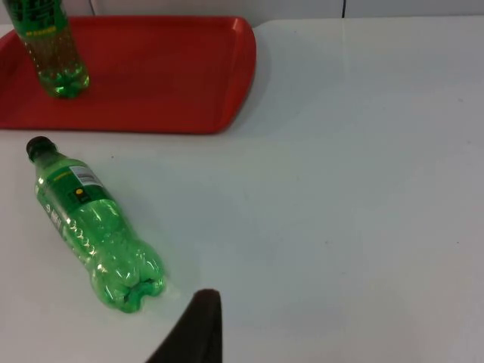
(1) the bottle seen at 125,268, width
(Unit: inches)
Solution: Around 2.3 inches.
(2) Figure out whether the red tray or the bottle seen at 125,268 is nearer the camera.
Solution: The bottle.
